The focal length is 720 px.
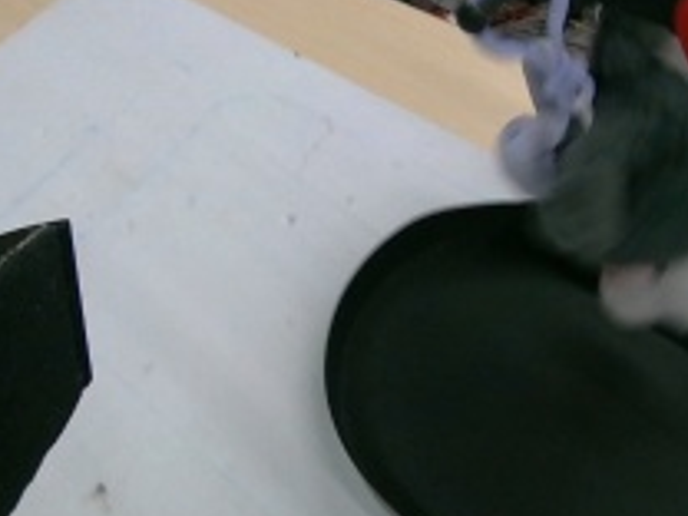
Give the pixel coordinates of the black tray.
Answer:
(570,468)

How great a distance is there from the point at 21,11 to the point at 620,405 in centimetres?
49.2

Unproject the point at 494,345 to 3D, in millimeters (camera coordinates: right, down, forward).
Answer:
(67, 38, 321)

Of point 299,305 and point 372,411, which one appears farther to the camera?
point 299,305

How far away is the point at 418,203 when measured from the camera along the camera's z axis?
36.2cm

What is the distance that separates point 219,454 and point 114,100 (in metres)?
0.242

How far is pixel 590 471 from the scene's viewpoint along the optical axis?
289mm

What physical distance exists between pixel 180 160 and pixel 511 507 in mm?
251

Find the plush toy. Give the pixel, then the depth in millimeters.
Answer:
[640, 196], 213 millimeters

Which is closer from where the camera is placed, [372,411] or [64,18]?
[372,411]

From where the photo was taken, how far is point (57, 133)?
43.6cm

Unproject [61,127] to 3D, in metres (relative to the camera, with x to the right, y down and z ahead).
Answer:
(-0.174, -0.081, 0.438)

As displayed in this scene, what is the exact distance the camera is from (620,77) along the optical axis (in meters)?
0.205

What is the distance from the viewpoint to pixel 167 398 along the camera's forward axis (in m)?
0.330

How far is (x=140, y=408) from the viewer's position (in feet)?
1.083

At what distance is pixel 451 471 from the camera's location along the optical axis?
297mm

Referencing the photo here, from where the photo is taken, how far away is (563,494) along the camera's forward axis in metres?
0.287

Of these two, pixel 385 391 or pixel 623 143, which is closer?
pixel 623 143

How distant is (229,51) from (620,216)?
30.3cm
